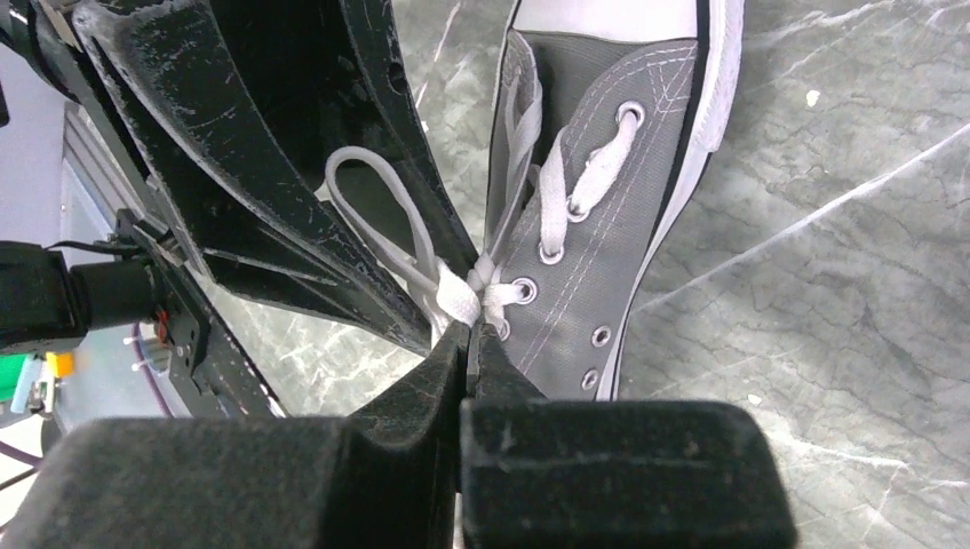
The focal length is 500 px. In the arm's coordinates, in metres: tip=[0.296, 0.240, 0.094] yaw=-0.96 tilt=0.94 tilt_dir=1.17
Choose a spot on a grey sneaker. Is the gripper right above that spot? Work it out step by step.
Grey sneaker: pixel (618, 71)
Spot straight below the gripper: (518, 320)
Offset right in the image ≈ 0.028 m
Offset up in the image ≈ 0.080 m
Image right, in the arm's axes = (cos(yaw), sin(yaw)) = (cos(-0.96), sin(-0.96)) = (0.574, -0.819)
Image up, in the arm's axes = (-sin(yaw), cos(yaw)) = (0.819, 0.574)
Move = offset right × image right + offset up × image up = 0.028 × (0.574, -0.819) + 0.080 × (0.819, 0.574) = (0.082, 0.023) m
Goal = tip + move = (0.296, 0.240) + (0.082, 0.023) = (0.378, 0.263) m
Distance to move = √(0.082² + 0.023²) = 0.085 m
Lined up (within 0.02 m)? 0.085 ≥ 0.02, so no
